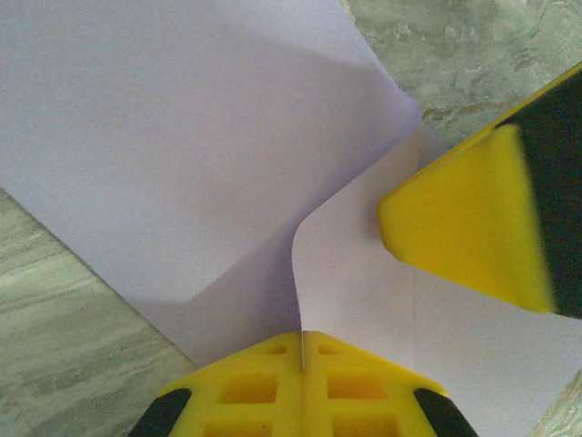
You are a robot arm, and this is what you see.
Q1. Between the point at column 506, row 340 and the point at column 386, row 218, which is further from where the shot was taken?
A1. point at column 506, row 340

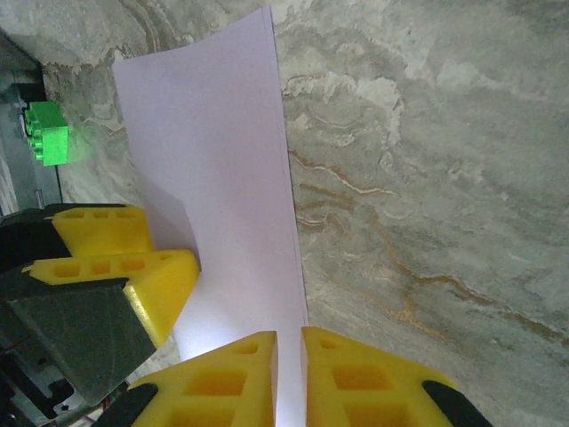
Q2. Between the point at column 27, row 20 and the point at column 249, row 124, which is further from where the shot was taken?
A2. point at column 27, row 20

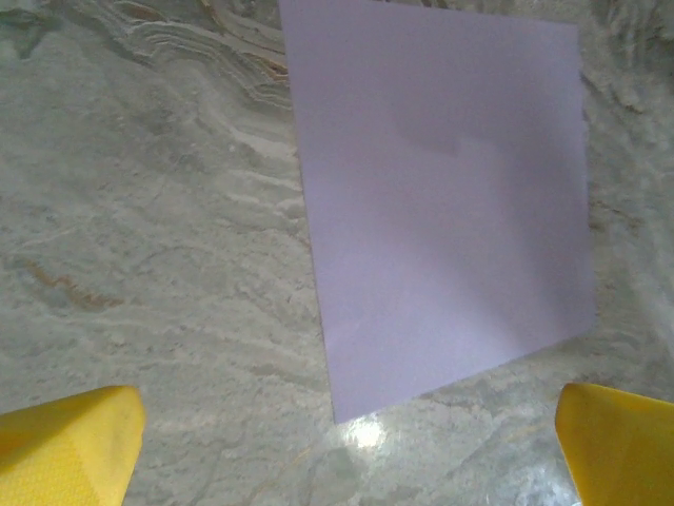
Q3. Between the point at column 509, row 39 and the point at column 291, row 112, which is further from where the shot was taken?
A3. point at column 509, row 39

